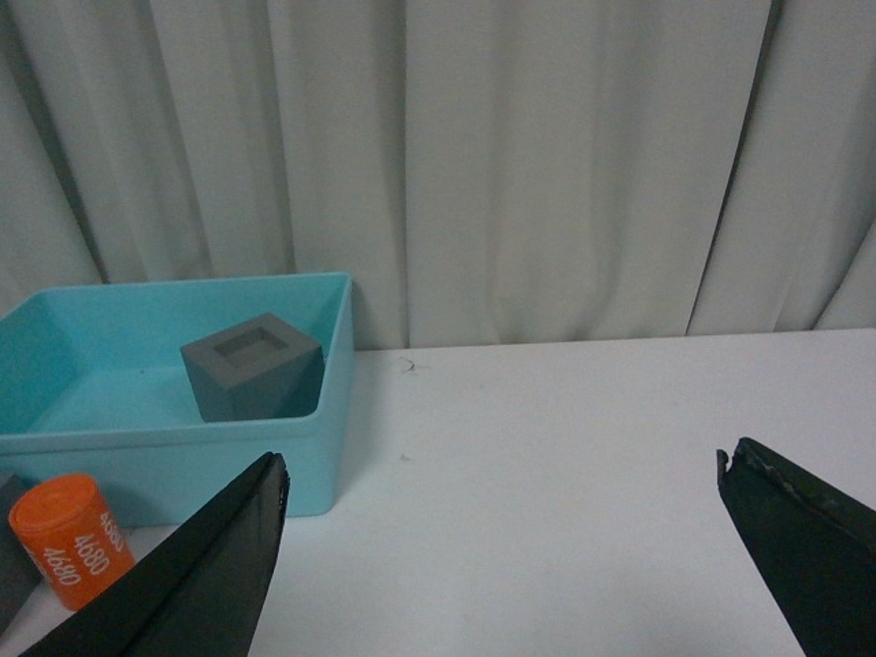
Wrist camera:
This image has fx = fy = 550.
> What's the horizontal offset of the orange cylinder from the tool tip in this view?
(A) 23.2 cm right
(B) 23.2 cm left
B
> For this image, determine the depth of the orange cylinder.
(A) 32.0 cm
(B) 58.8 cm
A
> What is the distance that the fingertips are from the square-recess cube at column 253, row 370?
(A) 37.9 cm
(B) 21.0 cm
A
